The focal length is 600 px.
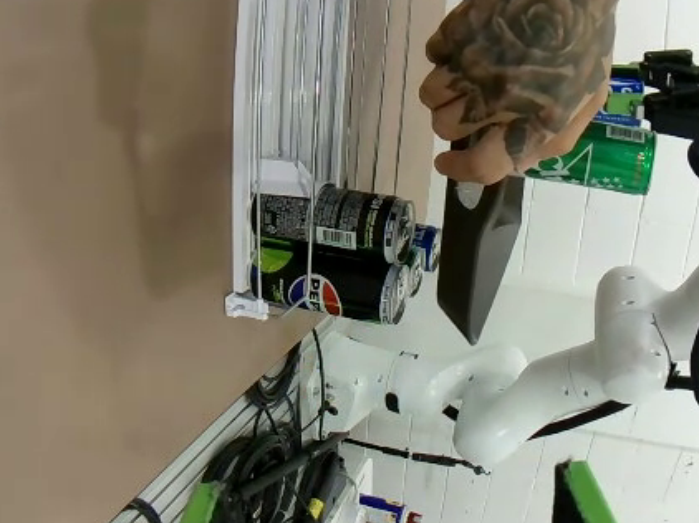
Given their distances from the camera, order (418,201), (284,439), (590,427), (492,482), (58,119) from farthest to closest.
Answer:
1. (492,482)
2. (590,427)
3. (418,201)
4. (284,439)
5. (58,119)

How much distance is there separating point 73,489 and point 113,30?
301mm

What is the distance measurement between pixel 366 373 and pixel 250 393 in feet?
0.851

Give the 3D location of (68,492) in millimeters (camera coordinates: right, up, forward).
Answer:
(-195, -153, 357)

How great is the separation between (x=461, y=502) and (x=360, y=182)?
82.73 inches

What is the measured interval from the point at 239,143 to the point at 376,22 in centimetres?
34.8

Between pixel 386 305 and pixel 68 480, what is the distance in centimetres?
28.6

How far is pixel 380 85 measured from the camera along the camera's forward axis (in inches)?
31.42

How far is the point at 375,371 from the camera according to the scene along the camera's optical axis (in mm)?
1085

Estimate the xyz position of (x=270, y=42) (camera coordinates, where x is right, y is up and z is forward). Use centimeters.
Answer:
(-7.2, 19.4, 50.5)

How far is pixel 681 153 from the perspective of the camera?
1783 millimetres

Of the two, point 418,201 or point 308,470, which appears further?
point 308,470

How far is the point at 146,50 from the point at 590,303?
6.361 feet

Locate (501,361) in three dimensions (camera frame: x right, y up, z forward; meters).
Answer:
(0.270, -0.178, 1.036)

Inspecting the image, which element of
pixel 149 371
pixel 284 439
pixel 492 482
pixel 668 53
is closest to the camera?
pixel 149 371

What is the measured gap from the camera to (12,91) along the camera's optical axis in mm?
278

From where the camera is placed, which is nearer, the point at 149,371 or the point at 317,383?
the point at 149,371

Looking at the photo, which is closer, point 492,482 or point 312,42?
point 312,42

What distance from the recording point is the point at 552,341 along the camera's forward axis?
6.858 ft

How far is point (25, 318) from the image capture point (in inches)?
12.34

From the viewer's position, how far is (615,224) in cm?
192.5

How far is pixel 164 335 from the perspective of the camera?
44.8cm

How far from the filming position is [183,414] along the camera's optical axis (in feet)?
1.596
